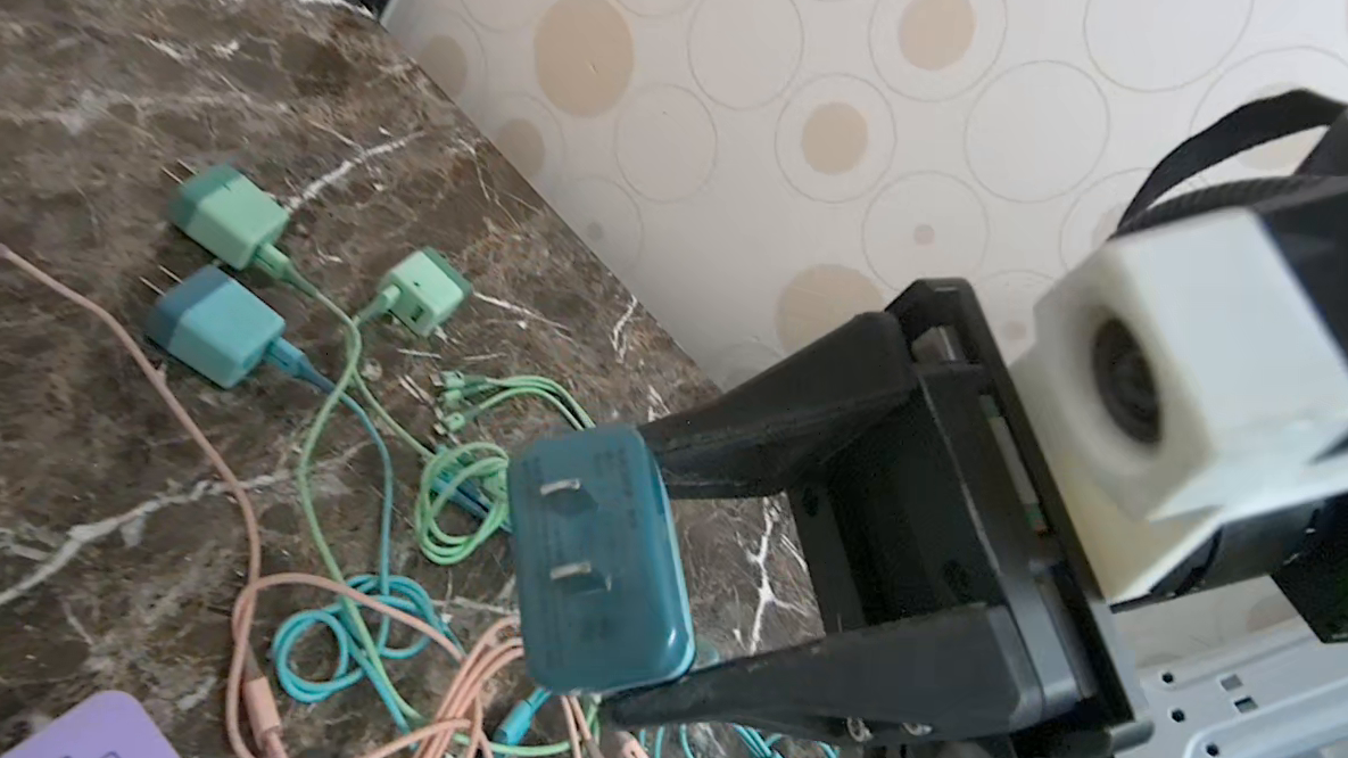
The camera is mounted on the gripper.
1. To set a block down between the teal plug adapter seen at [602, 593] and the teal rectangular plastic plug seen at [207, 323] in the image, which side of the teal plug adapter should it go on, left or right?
Left.
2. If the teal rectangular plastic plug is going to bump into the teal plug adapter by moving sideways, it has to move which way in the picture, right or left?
Right.
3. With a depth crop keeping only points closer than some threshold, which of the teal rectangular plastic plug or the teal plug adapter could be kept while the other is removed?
The teal plug adapter.
